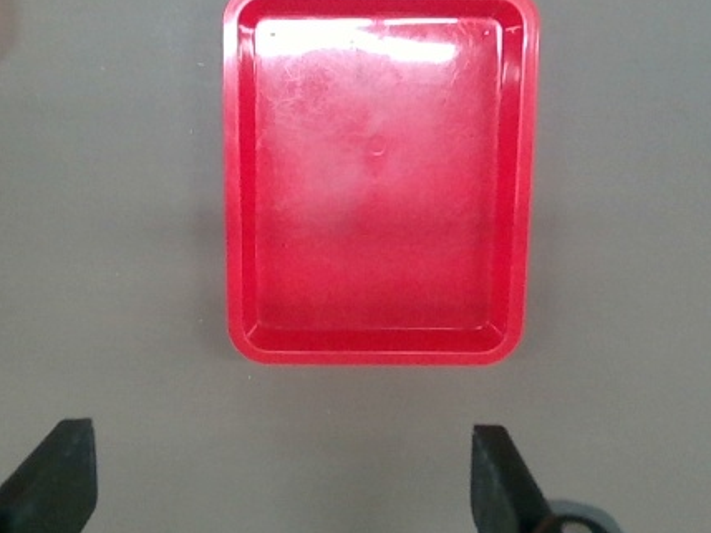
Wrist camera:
gripper lateral delta to the plain red tray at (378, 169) = right 5.6 centimetres
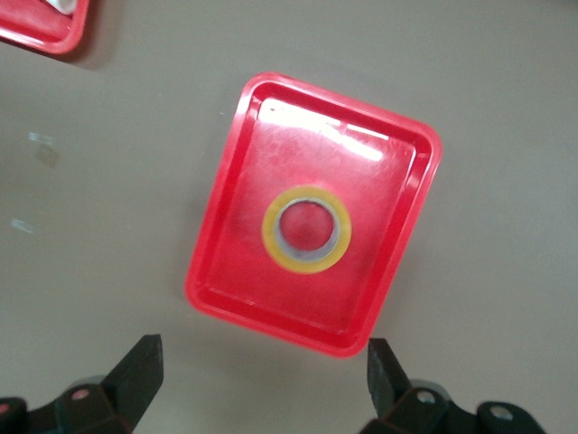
gripper lateral delta to the tray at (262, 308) = left 2.8 centimetres
